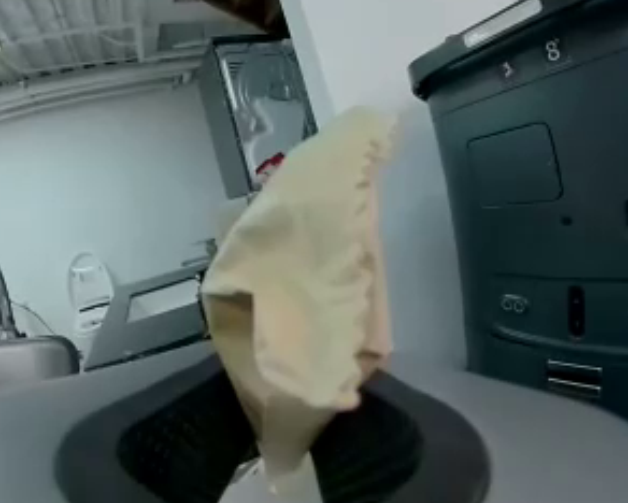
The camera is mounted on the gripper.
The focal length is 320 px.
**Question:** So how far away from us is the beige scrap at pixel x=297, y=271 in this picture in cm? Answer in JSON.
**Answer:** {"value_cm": 8}

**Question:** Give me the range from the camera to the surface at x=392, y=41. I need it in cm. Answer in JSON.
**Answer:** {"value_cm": 77}

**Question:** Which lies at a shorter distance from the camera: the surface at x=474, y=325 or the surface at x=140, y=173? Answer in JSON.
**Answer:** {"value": "surface at x=474, y=325"}

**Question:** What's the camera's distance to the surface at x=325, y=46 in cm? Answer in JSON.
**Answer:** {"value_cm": 67}

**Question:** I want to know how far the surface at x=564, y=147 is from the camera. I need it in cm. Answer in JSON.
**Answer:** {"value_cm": 40}

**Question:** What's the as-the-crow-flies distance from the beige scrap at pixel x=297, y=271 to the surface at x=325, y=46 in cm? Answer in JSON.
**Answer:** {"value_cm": 77}

